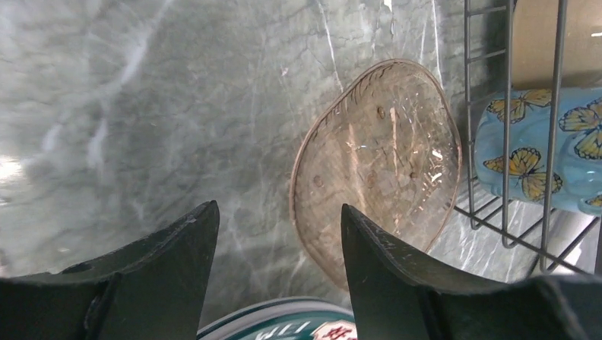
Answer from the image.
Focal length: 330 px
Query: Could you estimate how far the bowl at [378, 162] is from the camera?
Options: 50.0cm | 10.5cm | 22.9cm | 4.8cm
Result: 22.9cm
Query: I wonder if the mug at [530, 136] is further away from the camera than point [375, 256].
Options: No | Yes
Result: Yes
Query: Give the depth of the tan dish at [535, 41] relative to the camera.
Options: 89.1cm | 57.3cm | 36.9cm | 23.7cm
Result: 23.7cm
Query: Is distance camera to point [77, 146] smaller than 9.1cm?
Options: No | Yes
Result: No
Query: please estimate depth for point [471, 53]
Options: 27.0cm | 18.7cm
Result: 27.0cm
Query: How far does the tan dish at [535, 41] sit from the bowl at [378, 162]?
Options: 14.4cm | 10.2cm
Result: 14.4cm
